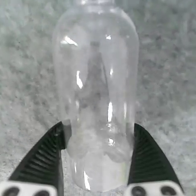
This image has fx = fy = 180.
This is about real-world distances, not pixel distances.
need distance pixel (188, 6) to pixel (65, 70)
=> 0.076 m
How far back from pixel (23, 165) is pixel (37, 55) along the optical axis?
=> 0.037 m
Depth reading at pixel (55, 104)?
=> 0.140 m
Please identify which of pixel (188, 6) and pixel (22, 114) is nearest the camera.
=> pixel (188, 6)
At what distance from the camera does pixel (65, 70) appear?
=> 0.115 m
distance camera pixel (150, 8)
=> 0.096 m
